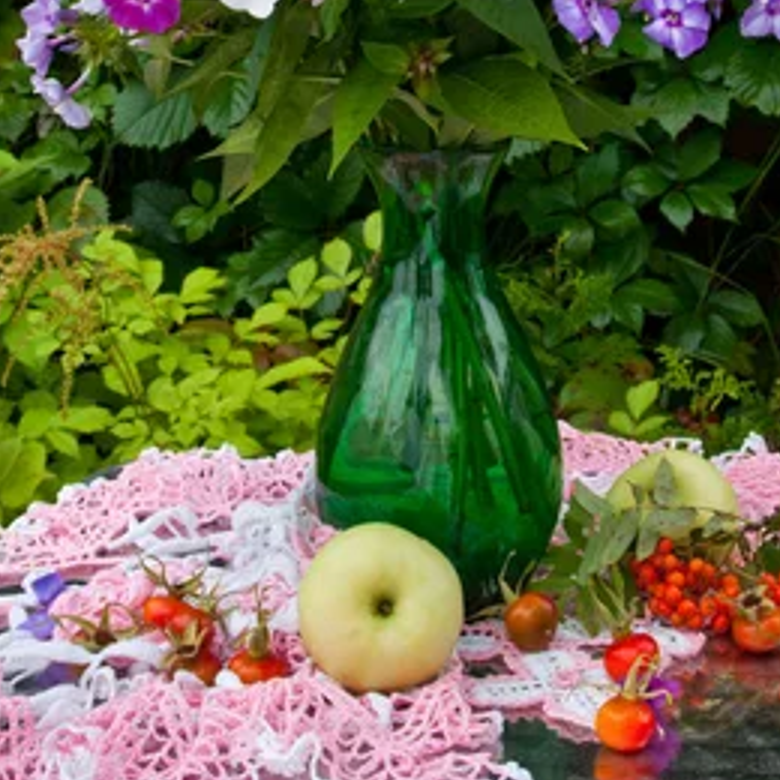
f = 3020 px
Does the green apple at column 379, row 607 measure wider than 0.032 metres across?
(A) Yes
(B) No
Answer: (A) Yes
longest dimension the green glass vase at column 439, row 391
(A) 0.11 metres
(B) 0.73 metres
(C) 0.39 metres
(D) 0.21 metres
Answer: (D) 0.21 metres
Planning a pinch grasp on the green glass vase at column 439, row 391: how wide is it?
(A) 0.10 metres
(B) 0.34 metres
(C) 0.23 metres
(D) 0.15 metres
Answer: (A) 0.10 metres
To pick up the green leaf at column 505, row 100, how wide is it across?
(A) 0.02 metres
(B) 0.07 metres
(C) 0.04 metres
(D) 0.12 metres
Answer: (C) 0.04 metres
